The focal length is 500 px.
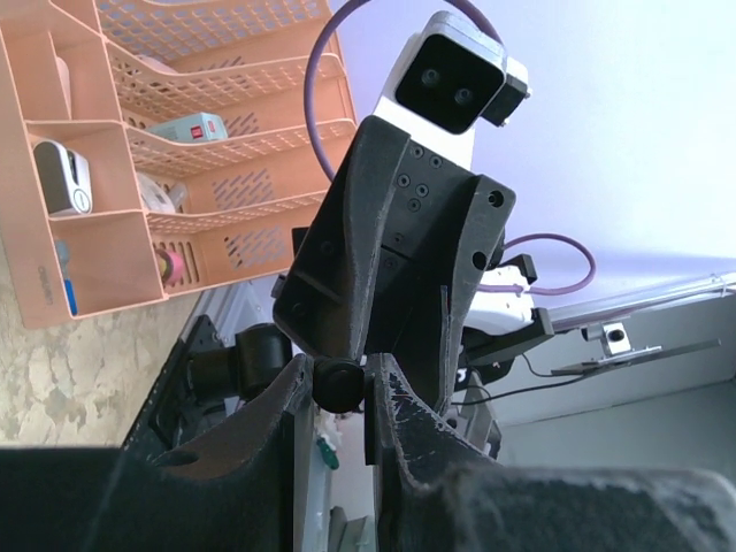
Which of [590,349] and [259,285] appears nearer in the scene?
[259,285]

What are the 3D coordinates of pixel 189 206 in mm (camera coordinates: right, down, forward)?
(-251, -98, 697)

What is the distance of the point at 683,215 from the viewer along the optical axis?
81.7cm

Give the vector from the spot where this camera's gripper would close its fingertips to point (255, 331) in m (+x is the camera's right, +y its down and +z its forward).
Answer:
(-0.127, 0.040, 0.438)

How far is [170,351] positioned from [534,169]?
59.1 cm

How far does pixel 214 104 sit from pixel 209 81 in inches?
2.67

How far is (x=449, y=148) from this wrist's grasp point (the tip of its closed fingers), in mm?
141

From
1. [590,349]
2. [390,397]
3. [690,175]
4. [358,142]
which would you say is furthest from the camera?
[590,349]

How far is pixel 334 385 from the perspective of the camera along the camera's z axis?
11.8 centimetres

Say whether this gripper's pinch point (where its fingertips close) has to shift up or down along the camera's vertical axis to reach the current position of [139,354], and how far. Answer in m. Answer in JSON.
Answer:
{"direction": "down", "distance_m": 0.059}

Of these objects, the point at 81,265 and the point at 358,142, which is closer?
the point at 358,142

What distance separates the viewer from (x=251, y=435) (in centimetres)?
8.3

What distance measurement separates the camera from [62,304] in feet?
1.289

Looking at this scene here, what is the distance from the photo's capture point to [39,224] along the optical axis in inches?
15.39

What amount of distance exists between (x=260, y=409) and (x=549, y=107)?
29.45 inches

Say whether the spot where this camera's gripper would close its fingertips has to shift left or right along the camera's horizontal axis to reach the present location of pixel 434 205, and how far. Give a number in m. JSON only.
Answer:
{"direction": "right", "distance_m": 0.037}

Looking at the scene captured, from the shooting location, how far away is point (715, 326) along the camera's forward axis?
3.202 m

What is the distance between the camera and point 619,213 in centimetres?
81.3

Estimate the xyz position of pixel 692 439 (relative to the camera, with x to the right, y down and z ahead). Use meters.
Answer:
(2.156, 1.087, 3.209)

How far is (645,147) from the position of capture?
0.759m

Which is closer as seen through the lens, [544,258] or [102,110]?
[102,110]

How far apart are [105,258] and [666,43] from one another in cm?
76.5

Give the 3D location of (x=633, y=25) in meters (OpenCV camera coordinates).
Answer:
(0.366, -0.345, 0.675)

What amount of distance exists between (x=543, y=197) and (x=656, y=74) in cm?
23.1

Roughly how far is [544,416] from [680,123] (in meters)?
3.239

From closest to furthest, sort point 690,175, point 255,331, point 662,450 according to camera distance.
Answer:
1. point 255,331
2. point 690,175
3. point 662,450

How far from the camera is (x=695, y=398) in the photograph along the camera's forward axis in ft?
11.168
